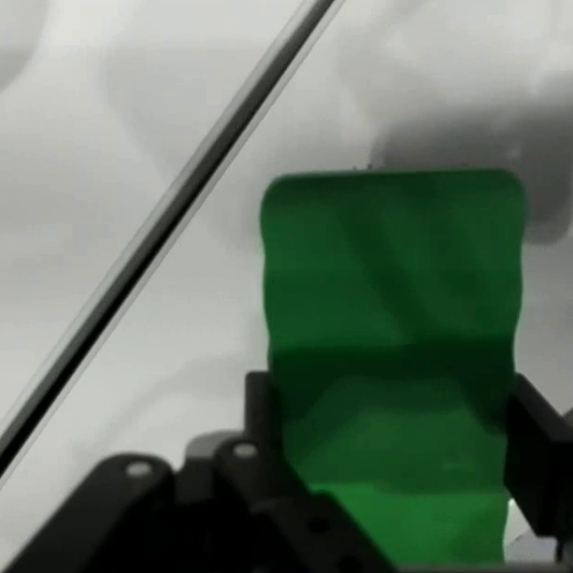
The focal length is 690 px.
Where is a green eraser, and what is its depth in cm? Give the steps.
Location: (392, 280)
Edge pixels: (270, 371), (514, 367)
Span in the image = sqrt((514 - 270)^2 + (371 - 367)^2) = 244 px
True span ≈ 5.6 cm
Depth = focal length * true span / span in the image = 690 * 5.6 / 244 = 15.8 cm
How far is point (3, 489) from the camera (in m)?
0.31
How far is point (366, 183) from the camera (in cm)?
14.9
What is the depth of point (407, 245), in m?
0.15
